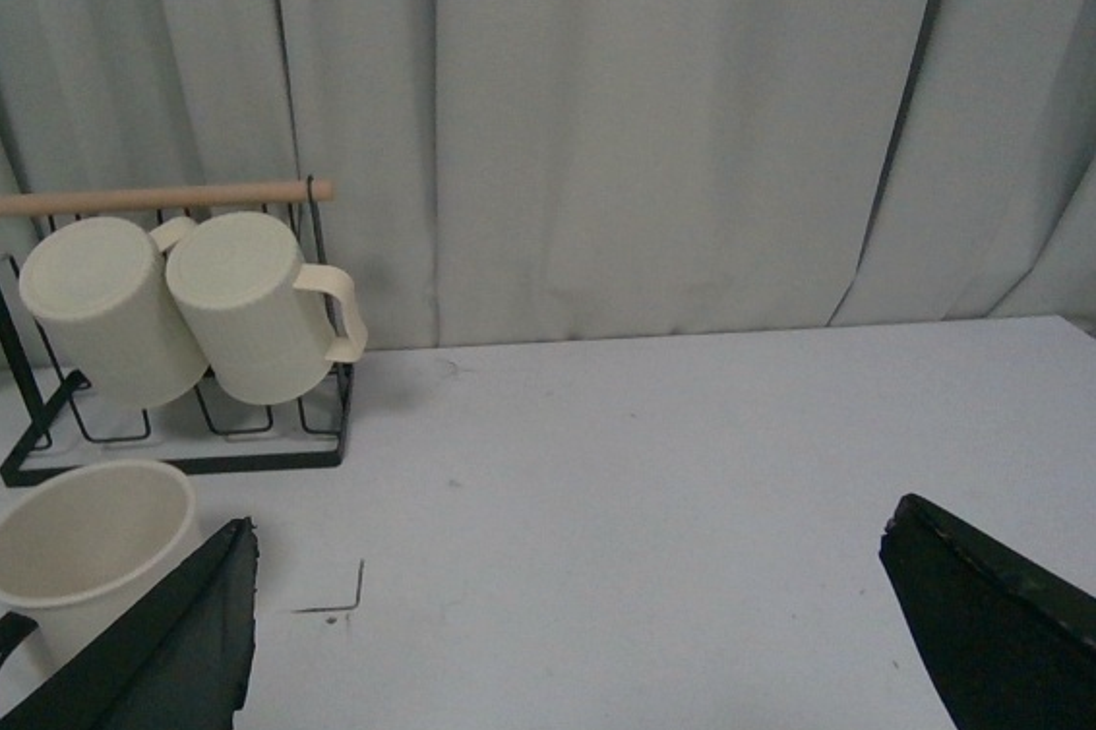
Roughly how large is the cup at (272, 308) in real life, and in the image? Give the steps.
Real span ≈ 11.6 cm
Endpoints: (222, 215), (314, 385)
Apparent span = sqrt((314 - 222)^2 + (385 - 215)^2) = 193 px
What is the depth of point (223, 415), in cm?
54.0
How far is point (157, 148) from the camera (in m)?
0.524
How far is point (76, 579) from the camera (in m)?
0.385
